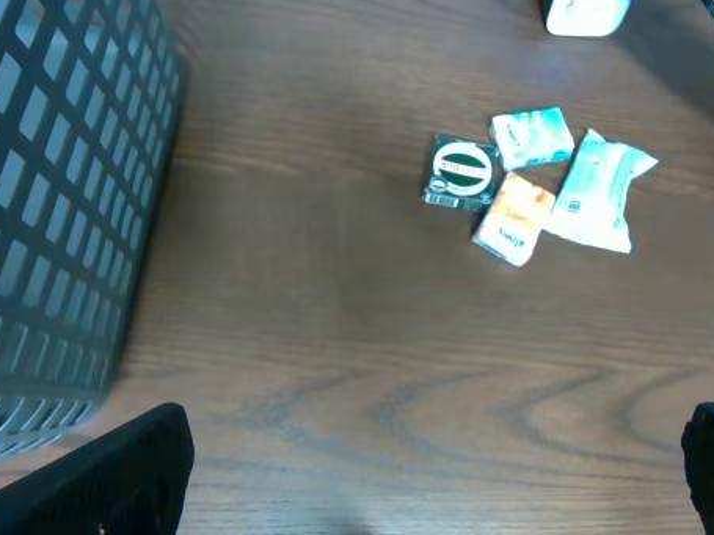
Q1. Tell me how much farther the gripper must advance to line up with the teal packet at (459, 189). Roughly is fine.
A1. 15 in

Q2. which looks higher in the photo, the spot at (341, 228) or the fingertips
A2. the spot at (341, 228)

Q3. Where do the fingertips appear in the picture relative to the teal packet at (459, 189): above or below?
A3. below

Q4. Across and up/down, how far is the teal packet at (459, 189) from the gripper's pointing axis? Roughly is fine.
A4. right 1 in; down 3 in

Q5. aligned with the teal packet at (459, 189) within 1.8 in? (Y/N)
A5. N

